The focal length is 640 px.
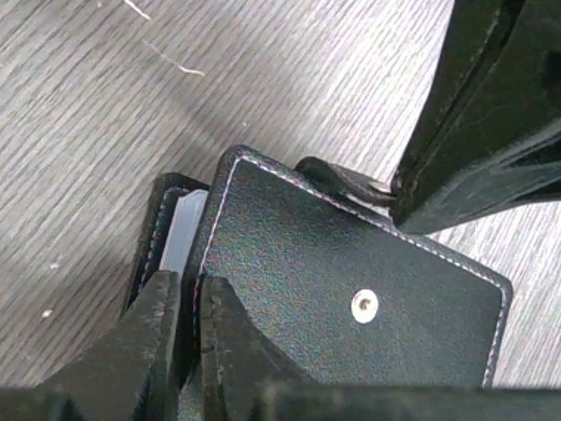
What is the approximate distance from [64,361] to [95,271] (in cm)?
2.3

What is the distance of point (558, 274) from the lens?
278 millimetres

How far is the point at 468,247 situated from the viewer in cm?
24.5

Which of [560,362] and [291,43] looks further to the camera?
[560,362]

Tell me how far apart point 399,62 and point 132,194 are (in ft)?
0.373

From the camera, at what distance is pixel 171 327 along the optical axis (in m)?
0.109

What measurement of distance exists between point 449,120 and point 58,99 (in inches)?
3.62

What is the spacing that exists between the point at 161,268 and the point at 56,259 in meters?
0.027

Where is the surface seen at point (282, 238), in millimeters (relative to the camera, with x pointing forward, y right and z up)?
(161, 0, -7)

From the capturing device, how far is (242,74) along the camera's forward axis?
0.189 meters

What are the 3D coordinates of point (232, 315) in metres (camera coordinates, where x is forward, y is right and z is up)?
(0.113, -0.009, -0.019)

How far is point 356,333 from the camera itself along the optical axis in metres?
0.171

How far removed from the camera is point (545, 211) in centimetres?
27.5

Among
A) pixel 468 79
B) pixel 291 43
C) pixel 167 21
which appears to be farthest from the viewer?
pixel 291 43

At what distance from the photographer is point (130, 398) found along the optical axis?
76 mm

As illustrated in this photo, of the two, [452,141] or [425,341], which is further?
[425,341]

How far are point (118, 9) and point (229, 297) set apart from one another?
89 mm

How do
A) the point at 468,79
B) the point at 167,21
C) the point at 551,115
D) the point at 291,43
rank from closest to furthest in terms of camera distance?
the point at 551,115, the point at 468,79, the point at 167,21, the point at 291,43

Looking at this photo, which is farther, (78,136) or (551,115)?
(78,136)

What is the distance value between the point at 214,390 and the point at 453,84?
7.6cm

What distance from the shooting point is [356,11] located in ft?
0.720

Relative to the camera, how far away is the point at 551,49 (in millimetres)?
94

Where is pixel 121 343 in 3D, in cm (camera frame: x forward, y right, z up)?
(9.7, -2.5, -2.1)
